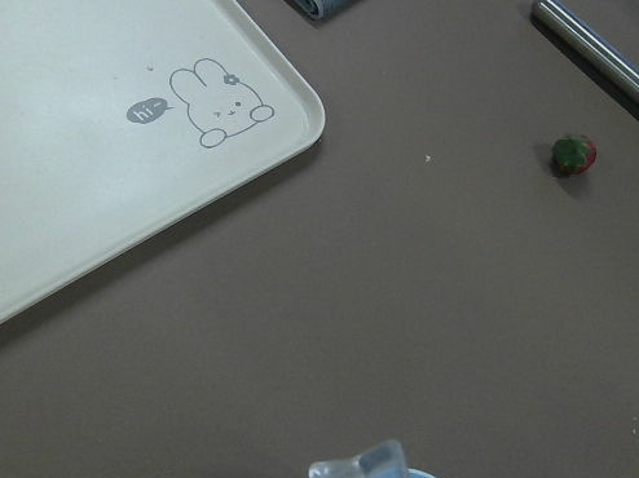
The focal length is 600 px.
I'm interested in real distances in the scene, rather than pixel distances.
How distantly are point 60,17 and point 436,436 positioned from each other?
35.8 centimetres

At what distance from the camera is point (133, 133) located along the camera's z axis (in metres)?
0.38

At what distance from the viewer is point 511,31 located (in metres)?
0.53

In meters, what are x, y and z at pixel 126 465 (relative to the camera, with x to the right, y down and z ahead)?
(-0.094, 0.110, 0.297)

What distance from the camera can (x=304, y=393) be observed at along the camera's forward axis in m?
0.34

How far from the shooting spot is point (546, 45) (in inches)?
21.09

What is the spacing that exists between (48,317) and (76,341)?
2.0cm

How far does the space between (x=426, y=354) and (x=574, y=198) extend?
192 millimetres

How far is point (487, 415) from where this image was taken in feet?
1.19

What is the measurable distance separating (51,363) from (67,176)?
10.9 cm

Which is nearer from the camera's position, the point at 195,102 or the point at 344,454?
the point at 344,454

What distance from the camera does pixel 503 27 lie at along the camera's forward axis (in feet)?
1.74

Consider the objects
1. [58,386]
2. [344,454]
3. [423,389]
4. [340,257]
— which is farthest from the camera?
[340,257]

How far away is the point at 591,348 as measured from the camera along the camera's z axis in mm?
405

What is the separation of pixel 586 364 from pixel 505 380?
6.5 cm

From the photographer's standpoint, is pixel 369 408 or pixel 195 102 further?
pixel 195 102

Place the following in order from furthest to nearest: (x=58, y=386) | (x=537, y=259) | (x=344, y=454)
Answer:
(x=537, y=259) > (x=344, y=454) > (x=58, y=386)

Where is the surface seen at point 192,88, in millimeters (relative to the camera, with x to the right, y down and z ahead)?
(-86, -101, 404)

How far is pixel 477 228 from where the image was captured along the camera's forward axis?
422 millimetres

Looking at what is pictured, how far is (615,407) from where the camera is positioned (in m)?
0.39

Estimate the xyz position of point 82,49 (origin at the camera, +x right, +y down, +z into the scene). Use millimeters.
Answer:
(-155, -124, 393)

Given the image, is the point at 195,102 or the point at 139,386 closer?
the point at 139,386

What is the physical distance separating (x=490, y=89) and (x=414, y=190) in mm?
135
